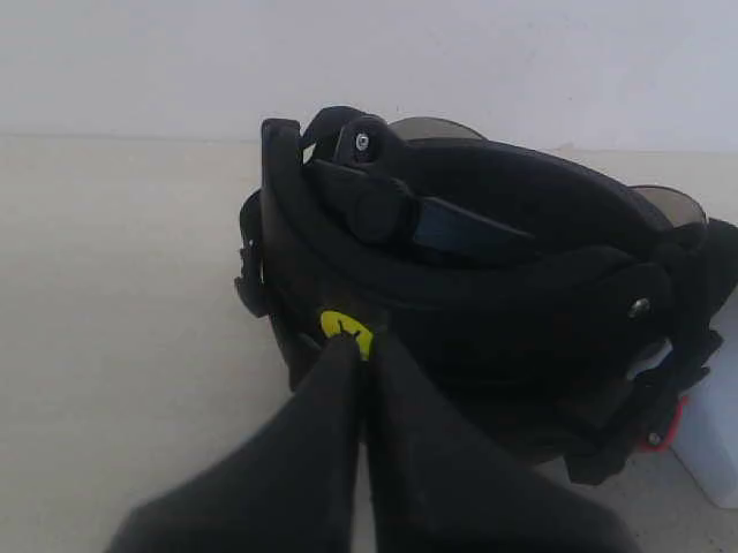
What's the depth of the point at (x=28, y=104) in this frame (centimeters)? about 63.0 cm
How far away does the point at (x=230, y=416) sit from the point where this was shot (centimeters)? about 33.7 cm
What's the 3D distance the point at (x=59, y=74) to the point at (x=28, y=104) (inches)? about 2.1 in
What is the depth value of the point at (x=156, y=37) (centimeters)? about 59.9 cm
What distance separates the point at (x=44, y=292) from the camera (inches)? about 16.5 in
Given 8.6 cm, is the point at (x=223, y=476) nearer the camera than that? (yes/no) yes
